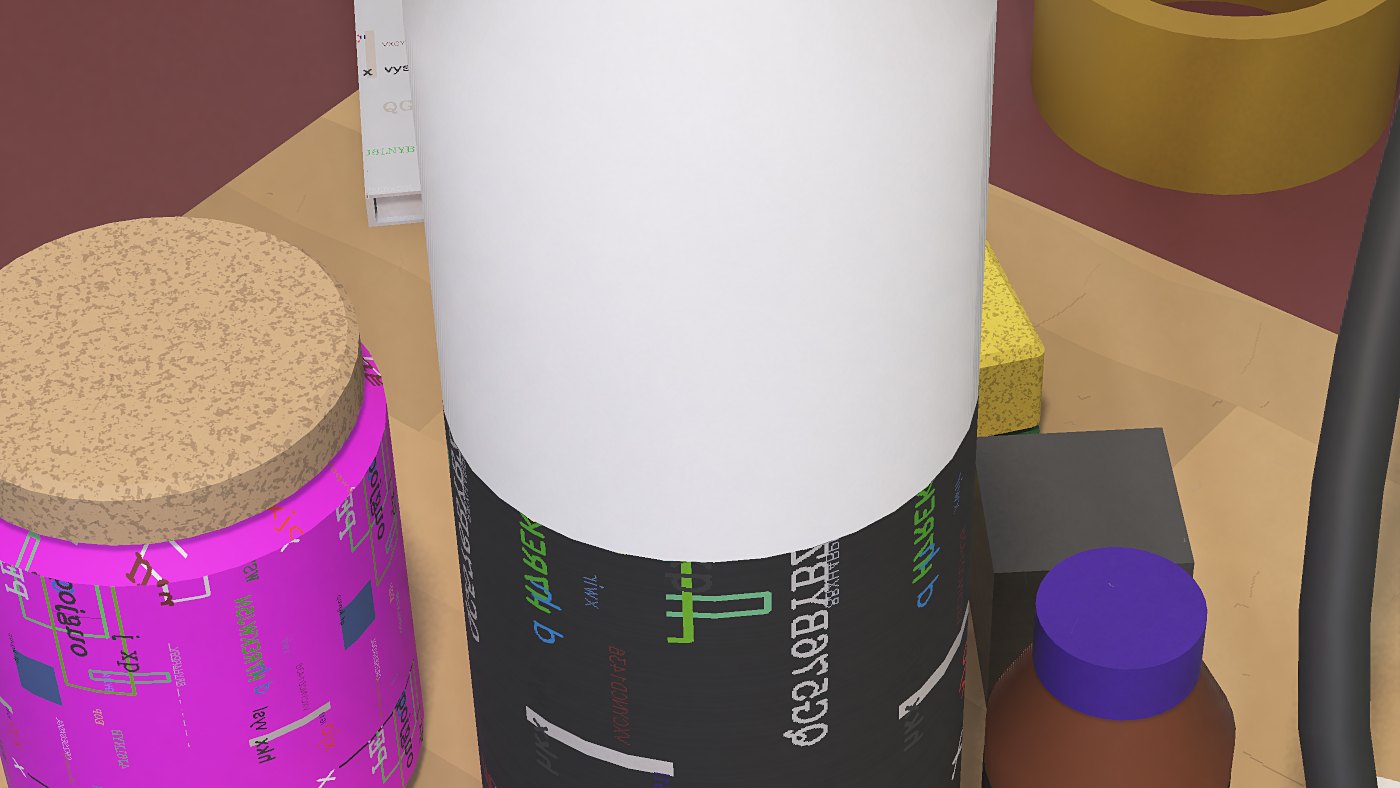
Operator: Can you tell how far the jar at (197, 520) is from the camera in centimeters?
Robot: approx. 56.6 cm
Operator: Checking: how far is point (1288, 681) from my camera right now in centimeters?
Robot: approx. 67.2 cm
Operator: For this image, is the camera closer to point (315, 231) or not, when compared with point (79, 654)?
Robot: no
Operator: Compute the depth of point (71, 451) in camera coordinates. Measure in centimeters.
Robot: approx. 56.6 cm
